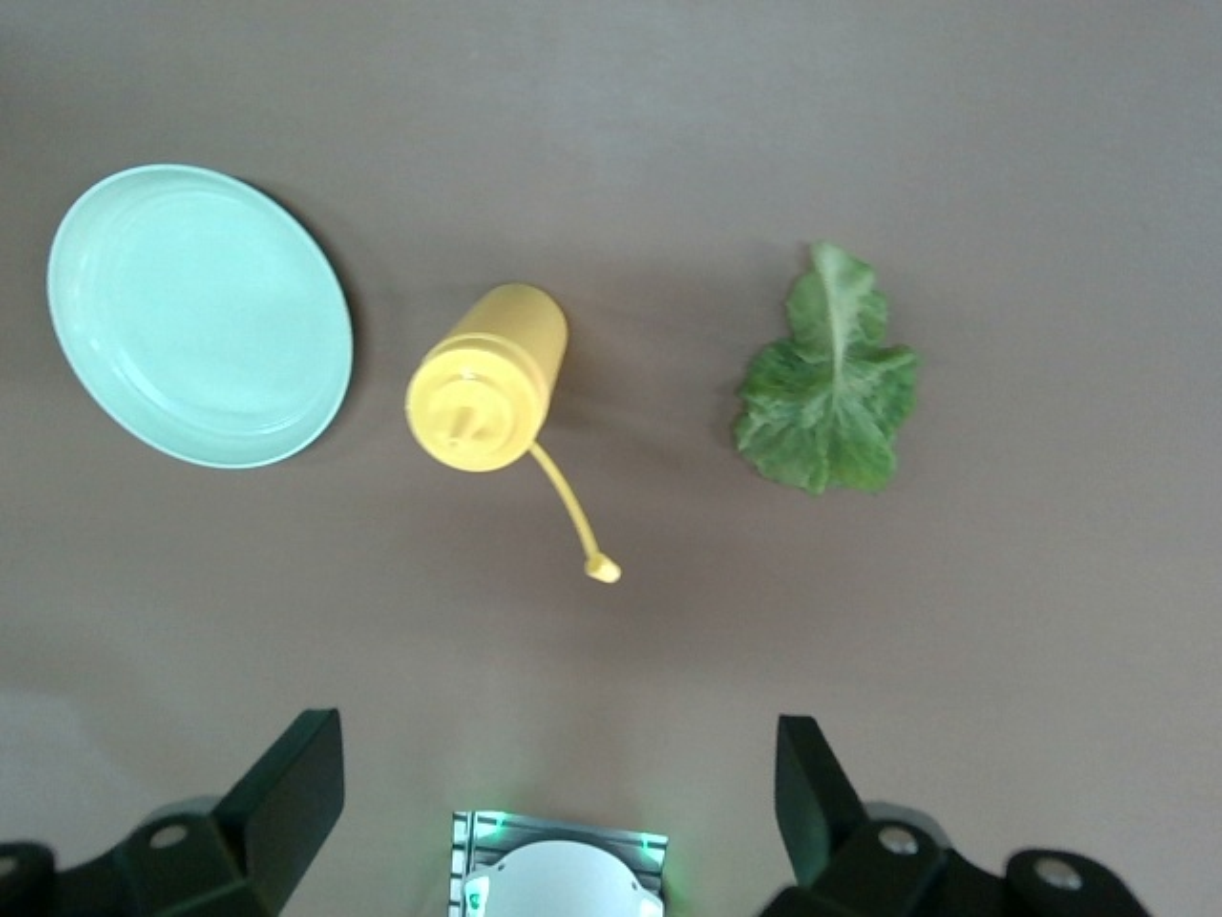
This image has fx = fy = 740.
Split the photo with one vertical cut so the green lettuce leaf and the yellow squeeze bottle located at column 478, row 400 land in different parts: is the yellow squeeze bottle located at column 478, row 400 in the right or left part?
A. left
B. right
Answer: A
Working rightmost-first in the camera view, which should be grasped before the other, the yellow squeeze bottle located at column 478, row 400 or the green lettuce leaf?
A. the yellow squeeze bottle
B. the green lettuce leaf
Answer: B
